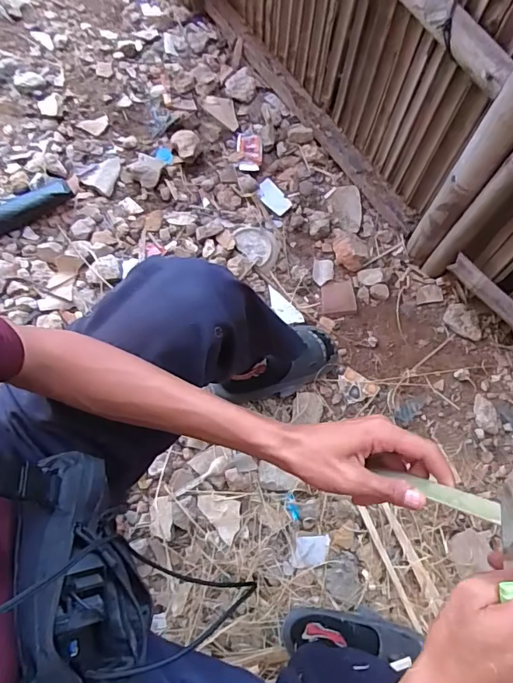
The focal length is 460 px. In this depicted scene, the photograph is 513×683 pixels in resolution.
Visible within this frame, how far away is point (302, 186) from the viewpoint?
1.311 m

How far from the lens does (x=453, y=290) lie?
1163 mm

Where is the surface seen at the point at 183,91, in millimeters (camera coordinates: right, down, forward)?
(-205, -711, 1404)

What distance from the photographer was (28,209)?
120.5 centimetres

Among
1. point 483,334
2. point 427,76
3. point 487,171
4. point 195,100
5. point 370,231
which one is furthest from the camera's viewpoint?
point 195,100

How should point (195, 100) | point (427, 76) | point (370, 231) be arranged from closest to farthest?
1. point (427, 76)
2. point (370, 231)
3. point (195, 100)

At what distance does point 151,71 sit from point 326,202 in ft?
2.131

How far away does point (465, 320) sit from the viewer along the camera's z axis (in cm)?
114.2

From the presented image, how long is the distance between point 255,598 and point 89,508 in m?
0.575

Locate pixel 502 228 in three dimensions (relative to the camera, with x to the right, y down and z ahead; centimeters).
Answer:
(53.1, -24.0, 97.6)

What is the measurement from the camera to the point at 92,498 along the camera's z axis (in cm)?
46.2

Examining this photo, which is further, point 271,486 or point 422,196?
point 422,196

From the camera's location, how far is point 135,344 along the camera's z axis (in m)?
0.497

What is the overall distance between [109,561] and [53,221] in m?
0.997

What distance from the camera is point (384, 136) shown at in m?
1.191

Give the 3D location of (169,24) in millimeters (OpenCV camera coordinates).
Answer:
(-261, -963, 1522)

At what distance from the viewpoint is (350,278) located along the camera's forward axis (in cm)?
116.4

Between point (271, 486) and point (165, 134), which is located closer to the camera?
point (271, 486)

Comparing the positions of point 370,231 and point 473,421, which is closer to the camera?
point 473,421

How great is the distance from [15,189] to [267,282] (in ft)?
2.223

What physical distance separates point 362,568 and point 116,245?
94.5 cm

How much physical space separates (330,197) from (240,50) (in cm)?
55.6

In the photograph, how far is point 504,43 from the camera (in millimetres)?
826
